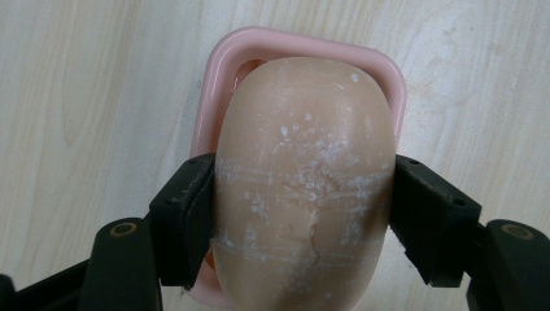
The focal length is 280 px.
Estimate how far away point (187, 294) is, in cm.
15.6
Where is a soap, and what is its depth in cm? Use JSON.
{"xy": [304, 167], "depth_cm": 7.3}
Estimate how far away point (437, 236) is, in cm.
6.9
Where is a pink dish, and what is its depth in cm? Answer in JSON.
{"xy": [253, 46], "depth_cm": 12.1}
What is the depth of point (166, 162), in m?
0.150
